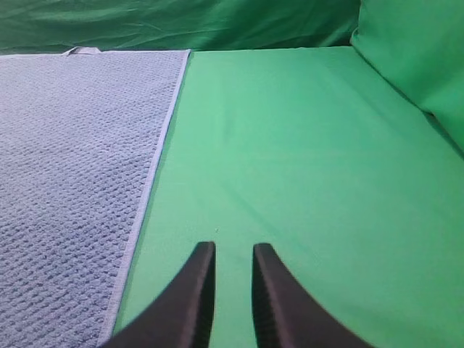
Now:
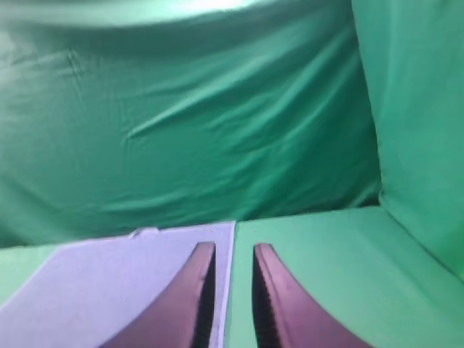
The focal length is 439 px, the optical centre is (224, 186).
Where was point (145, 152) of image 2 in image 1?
out of view
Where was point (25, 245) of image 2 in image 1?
out of view
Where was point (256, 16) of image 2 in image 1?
out of view
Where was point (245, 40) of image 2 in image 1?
out of view
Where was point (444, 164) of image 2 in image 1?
out of view
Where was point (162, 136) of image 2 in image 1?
out of view
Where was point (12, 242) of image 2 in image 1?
out of view
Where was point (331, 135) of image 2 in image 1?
out of view
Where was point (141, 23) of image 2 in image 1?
out of view
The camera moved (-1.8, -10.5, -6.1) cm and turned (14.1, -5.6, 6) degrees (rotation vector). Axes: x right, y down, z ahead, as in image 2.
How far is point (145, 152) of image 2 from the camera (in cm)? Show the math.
Match in image 1: out of view, so can't triangulate
Depth by eye ≈ 82.6 cm
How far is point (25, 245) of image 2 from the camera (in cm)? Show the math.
Match in image 1: out of view, so can't triangulate
Depth by eye ≈ 95.8 cm
